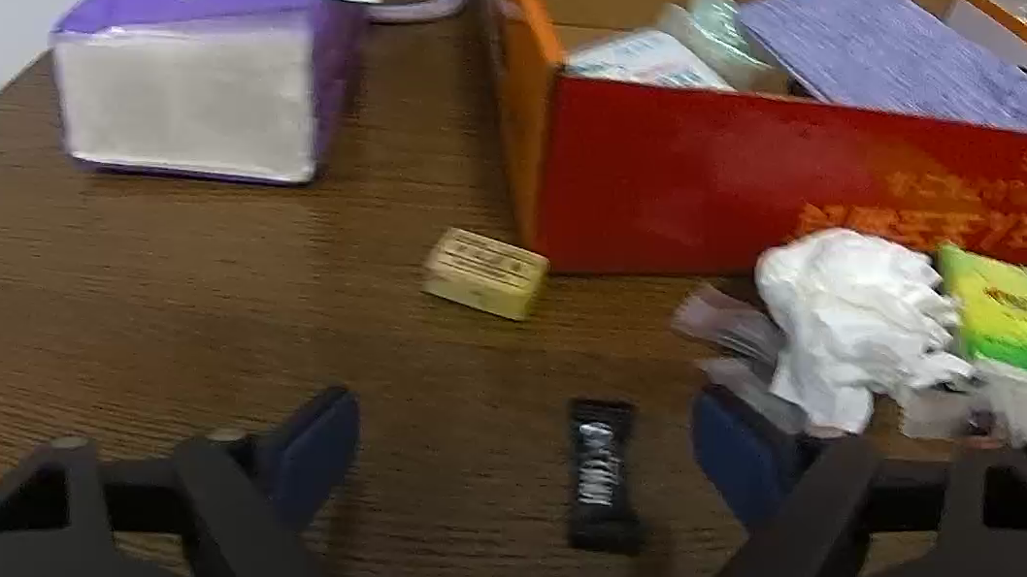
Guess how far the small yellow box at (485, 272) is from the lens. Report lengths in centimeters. Approximately 21.5 cm.
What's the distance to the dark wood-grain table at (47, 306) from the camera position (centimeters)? Approximately 19.2 cm.
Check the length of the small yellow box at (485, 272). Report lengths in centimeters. Approximately 3.5 cm.
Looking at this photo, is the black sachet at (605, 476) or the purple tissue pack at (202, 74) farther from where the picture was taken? The purple tissue pack.
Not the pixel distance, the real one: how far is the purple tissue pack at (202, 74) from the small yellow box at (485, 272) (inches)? Approximately 4.7 in.
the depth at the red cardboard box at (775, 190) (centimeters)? Approximately 22.2 cm.
